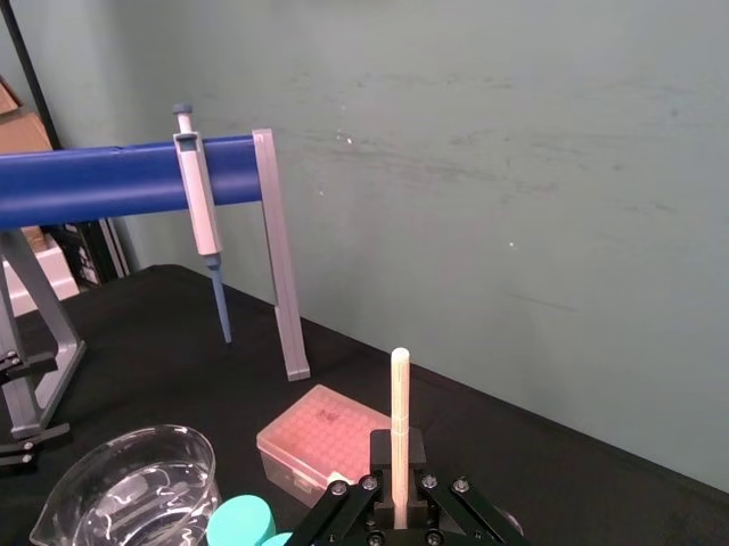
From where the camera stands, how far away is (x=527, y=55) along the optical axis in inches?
23.06

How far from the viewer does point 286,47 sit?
0.821 m

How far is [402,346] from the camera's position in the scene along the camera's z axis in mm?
953

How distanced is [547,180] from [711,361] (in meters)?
0.326

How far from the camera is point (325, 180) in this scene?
894 millimetres

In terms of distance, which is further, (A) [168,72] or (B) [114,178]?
(A) [168,72]

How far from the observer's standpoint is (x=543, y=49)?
572 mm

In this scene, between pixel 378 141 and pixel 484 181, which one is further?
pixel 378 141

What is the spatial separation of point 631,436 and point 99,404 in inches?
29.93

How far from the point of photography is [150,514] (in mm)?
297

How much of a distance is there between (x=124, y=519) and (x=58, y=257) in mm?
1535

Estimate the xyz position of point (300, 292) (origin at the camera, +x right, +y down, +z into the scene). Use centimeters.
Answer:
(-16.7, 3.1, 109.4)

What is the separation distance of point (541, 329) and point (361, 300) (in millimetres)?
385

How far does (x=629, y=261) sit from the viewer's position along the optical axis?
0.608 metres

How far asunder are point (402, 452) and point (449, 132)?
0.632 m

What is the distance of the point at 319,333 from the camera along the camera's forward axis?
615mm

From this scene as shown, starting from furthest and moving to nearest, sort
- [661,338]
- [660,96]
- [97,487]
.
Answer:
[661,338]
[660,96]
[97,487]

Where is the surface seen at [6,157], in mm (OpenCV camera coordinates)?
(-339, -115, 416)

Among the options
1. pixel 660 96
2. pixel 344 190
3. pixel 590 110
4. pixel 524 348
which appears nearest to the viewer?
pixel 660 96

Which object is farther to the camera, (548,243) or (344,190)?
(344,190)

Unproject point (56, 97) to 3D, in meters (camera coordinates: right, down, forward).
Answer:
(-1.056, -0.619, 1.500)

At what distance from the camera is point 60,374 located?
525 mm

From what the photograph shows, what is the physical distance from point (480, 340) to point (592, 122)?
16.13 inches
